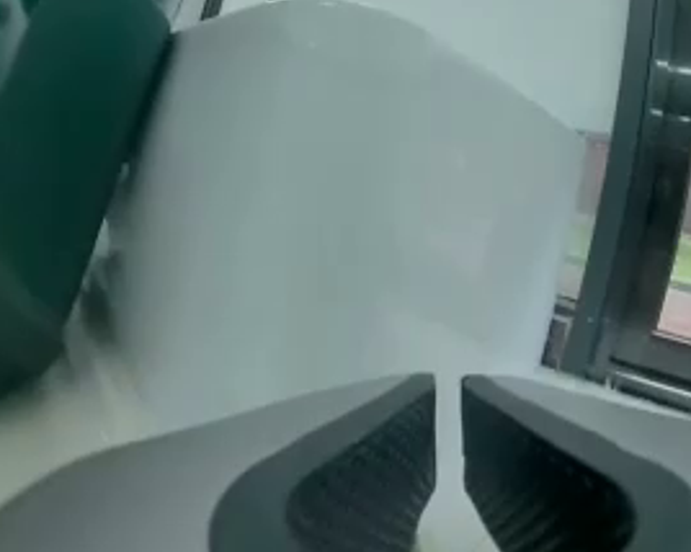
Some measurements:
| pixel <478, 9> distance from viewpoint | 119 centimeters |
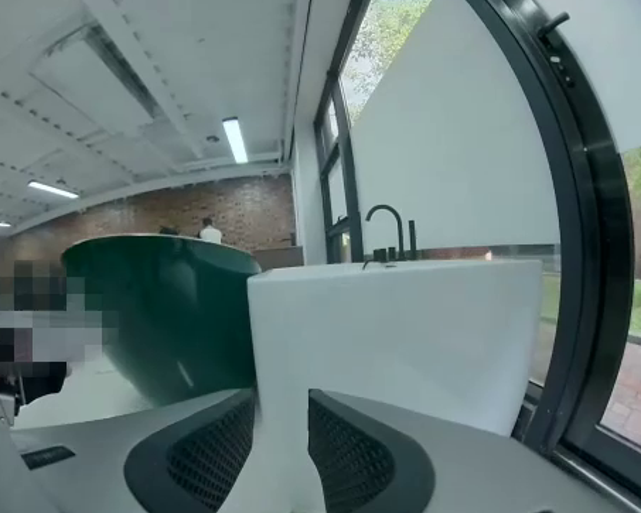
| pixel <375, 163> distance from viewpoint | 199 centimeters |
